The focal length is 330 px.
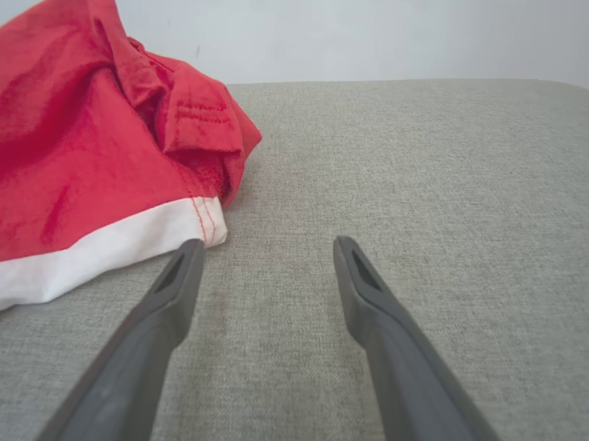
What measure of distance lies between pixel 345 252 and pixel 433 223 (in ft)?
0.283

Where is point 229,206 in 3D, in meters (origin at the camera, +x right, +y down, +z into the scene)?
(-0.035, -0.008, 0.178)

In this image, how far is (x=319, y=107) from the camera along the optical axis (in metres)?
0.277

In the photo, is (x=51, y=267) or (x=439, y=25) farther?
(x=439, y=25)

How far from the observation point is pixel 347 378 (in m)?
0.115

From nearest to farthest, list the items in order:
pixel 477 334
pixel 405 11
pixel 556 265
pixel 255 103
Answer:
pixel 477 334 < pixel 556 265 < pixel 255 103 < pixel 405 11

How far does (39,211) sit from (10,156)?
0.028 metres

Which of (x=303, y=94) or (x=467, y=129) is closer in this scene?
(x=467, y=129)

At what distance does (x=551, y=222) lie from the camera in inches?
6.74

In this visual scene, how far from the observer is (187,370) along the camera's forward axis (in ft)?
0.381

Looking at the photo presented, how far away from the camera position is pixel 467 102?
0.952 ft

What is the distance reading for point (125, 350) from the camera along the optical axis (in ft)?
0.221

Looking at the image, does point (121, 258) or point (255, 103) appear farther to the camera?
point (255, 103)

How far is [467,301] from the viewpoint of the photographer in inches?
5.38

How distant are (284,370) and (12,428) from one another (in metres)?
0.097

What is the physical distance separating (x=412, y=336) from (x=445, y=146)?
18.6 cm

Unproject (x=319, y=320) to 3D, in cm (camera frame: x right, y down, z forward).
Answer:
(1.1, 4.0, 13.1)

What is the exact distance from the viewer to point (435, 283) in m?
0.143

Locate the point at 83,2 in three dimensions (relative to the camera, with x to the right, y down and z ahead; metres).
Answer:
(-0.099, -0.103, 0.152)

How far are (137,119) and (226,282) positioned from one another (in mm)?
86

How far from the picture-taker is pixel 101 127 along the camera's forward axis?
0.150 m

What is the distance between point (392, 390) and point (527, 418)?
7.5cm

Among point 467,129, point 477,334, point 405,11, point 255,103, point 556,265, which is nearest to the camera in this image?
point 477,334
